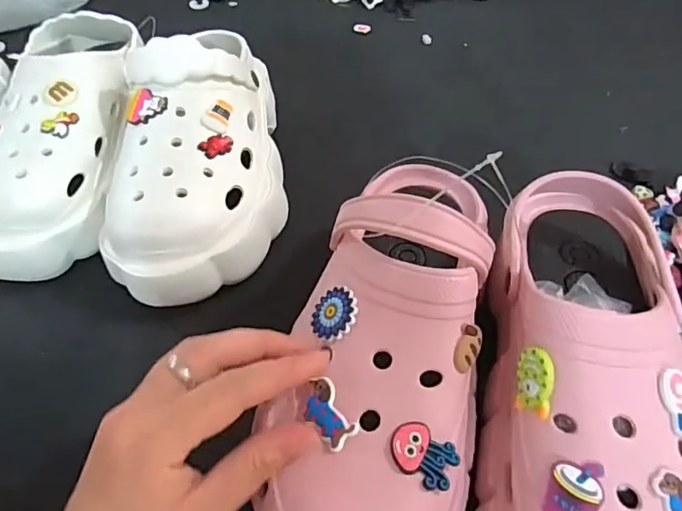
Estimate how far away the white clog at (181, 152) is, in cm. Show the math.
Endpoints: (193, 34), (193, 303)
Physical size ≈ 21.6 cm
Size in pixels = 303 - 34 = 269 px
Focal length ≈ 520 px
Depth = focal length × physical size / size in pixels = 520 × 21.6 / 269 = 41.8 cm
